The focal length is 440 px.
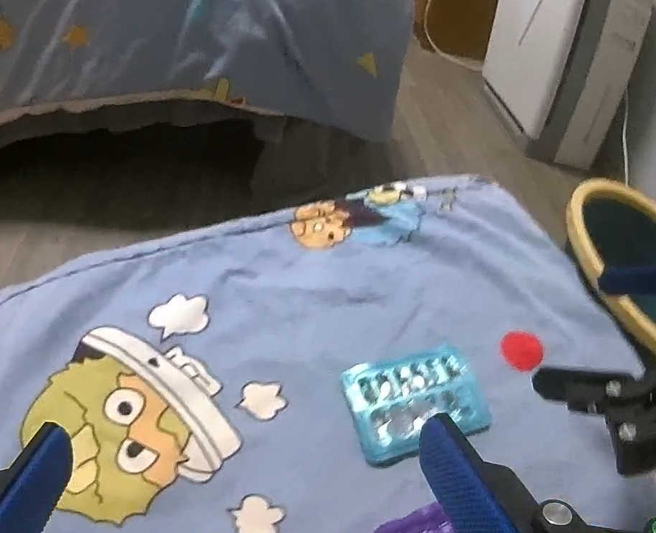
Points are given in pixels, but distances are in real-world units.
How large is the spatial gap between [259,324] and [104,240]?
46.4 centimetres

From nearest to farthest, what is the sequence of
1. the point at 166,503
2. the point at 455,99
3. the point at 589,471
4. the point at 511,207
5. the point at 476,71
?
the point at 166,503, the point at 589,471, the point at 511,207, the point at 455,99, the point at 476,71

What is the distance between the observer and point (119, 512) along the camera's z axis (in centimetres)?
20.8

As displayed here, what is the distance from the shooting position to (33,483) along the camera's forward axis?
73mm

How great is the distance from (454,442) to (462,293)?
0.275m

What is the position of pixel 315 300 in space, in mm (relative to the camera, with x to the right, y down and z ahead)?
(-9, 26, 336)

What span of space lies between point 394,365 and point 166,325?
166mm

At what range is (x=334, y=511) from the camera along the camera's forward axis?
235 mm

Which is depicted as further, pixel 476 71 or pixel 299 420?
pixel 476 71

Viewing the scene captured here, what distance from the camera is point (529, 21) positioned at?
901 millimetres

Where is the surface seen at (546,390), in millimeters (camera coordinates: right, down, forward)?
(106, 55, 185)

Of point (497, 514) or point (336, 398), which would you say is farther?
point (336, 398)

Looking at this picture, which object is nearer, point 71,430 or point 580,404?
point 580,404

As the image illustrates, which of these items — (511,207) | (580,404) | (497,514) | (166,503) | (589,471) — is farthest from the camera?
(511,207)

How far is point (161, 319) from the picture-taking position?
303 millimetres

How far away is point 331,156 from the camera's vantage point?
2.478ft

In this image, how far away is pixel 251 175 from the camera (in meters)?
0.798

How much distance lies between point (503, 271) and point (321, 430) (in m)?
0.218

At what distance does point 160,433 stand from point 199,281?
0.124 meters

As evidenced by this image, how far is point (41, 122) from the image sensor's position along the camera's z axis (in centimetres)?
60.7

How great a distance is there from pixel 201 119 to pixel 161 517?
22.84 inches

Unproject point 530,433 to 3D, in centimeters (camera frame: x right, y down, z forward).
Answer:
(15.3, 11.6, 28.2)

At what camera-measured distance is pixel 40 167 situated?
758 millimetres
